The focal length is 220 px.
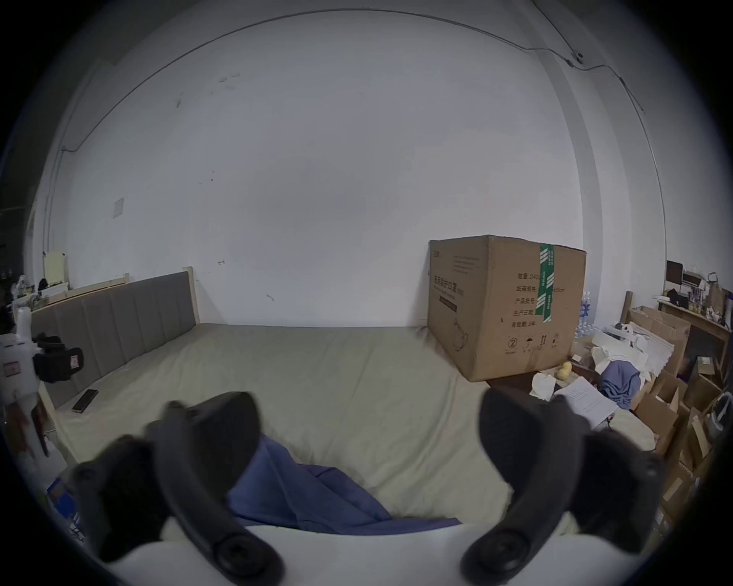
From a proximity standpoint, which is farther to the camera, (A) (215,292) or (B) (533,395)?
(A) (215,292)

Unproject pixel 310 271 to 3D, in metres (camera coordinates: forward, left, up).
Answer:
(1.181, 0.307, 0.121)

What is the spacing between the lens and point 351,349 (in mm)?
934

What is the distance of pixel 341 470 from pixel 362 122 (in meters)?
1.51

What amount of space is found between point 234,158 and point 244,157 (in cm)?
7.0

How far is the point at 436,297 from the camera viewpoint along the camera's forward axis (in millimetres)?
1070

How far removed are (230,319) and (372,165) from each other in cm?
126.6

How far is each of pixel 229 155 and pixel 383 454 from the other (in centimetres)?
163.9

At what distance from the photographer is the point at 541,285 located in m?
0.59

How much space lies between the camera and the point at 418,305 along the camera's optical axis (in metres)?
1.24

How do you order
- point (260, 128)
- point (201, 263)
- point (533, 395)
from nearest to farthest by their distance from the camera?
1. point (533, 395)
2. point (260, 128)
3. point (201, 263)

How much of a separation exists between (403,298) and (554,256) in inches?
32.05

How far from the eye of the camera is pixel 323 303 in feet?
3.99

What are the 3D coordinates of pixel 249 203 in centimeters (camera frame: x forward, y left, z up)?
(108.8, 68.3, 52.5)

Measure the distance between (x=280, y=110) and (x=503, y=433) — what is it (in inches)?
63.36

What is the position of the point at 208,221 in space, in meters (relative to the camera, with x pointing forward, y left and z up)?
(1.090, 0.996, 0.455)

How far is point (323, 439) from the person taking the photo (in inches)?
16.92

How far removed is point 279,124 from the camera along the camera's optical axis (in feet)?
3.24

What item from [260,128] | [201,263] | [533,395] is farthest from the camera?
[201,263]

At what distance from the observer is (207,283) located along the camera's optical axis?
1.17 metres

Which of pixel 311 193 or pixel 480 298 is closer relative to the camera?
pixel 480 298

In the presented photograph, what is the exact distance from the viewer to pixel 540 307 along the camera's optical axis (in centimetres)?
60.3
